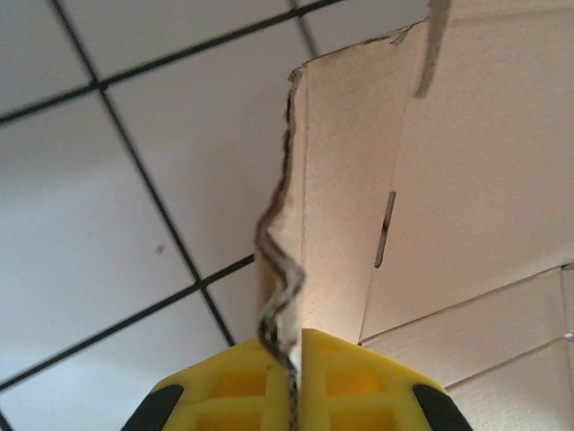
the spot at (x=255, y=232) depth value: 6.9 in
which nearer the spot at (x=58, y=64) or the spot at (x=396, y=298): The spot at (x=58, y=64)
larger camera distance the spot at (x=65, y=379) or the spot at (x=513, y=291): The spot at (x=513, y=291)
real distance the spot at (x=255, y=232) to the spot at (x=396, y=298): 3.3 in
